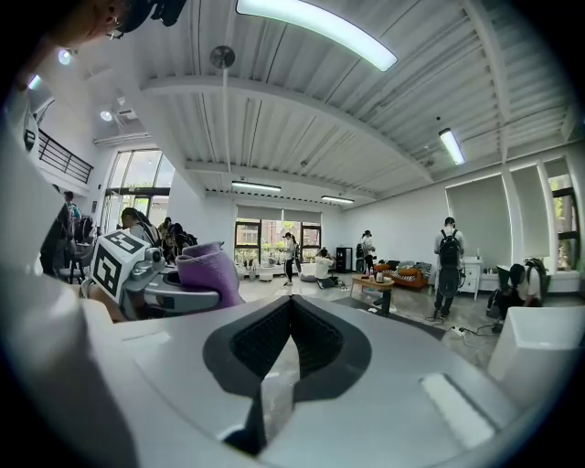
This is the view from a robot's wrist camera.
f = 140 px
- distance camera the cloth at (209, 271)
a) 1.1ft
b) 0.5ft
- b) 0.5ft
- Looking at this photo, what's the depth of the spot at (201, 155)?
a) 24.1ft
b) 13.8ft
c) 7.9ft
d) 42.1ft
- c) 7.9ft
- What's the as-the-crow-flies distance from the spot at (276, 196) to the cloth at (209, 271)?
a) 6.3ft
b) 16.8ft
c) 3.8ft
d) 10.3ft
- b) 16.8ft
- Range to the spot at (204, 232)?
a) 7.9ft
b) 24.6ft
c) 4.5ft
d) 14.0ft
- d) 14.0ft
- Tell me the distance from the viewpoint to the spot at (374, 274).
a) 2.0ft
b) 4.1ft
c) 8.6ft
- c) 8.6ft
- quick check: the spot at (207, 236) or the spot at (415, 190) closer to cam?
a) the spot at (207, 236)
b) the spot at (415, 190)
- b) the spot at (415, 190)
